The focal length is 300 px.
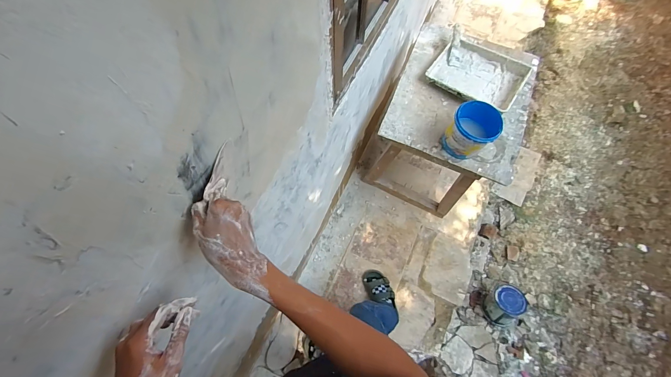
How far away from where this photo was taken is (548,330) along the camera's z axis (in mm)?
1576

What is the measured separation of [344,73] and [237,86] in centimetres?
52.5

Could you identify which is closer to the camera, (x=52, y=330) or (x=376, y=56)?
(x=52, y=330)

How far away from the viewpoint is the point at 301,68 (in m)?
0.587

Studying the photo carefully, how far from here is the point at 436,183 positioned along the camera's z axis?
1.709m

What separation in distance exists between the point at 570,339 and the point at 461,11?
2.238m

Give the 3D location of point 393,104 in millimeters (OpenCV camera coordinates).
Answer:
(241, -348, 1254)

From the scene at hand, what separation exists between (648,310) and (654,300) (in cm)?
6.8

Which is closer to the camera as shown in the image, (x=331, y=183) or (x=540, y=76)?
(x=331, y=183)

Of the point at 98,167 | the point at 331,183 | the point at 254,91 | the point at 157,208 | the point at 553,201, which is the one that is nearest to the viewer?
the point at 98,167

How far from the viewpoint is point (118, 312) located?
0.382 metres

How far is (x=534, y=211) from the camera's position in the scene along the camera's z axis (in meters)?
1.806

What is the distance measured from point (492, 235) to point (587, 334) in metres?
0.674

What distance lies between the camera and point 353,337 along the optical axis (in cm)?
36.9

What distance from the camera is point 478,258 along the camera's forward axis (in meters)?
1.671

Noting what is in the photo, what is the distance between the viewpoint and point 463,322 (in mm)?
1565

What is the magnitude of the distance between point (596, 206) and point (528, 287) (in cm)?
71.9

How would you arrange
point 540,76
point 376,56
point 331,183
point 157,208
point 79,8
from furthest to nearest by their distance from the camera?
point 540,76 → point 331,183 → point 376,56 → point 157,208 → point 79,8

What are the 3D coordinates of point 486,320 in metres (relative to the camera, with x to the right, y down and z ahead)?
(0.784, 0.687, 1.566)

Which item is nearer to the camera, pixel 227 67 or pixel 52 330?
pixel 52 330

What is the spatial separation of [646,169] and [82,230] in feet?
9.330

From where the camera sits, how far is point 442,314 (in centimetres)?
147.0

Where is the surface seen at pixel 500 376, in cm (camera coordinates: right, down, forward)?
(82.4, 93.8, 150.3)
